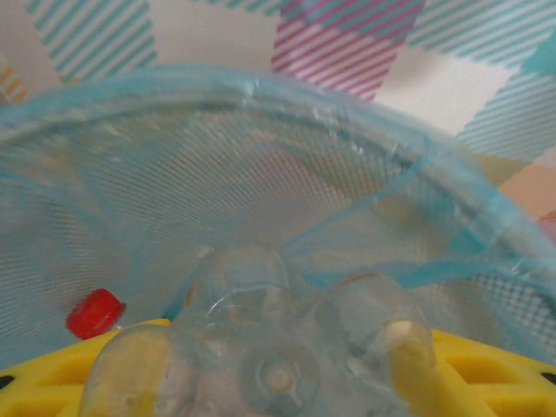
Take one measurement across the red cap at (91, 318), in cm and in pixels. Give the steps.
True size ≈ 3.0 cm
Edge pixels: (75, 334), (114, 296)
Size in pixels = √((114 - 75)² + (334 - 296)²) = 54 px
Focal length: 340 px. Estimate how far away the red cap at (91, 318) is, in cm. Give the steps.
Distance = focal length · true size / size in pixels = 340 · 3.0 / 54 = 18.9 cm
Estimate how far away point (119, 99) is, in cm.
13.1
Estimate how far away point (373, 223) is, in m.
0.157
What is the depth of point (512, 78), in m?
0.249
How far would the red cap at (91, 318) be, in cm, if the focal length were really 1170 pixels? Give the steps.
Distance = focal length · true size / size in pixels = 1170 · 3.0 / 54 = 65.0 cm
